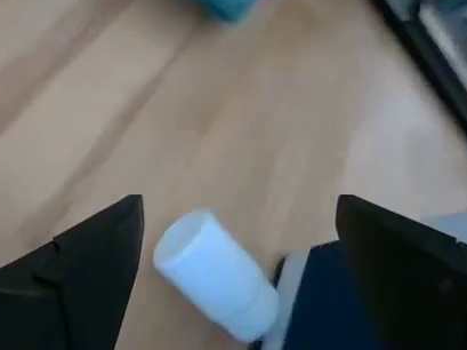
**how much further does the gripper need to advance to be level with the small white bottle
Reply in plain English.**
Roughly 5.8 cm ahead of the tips.

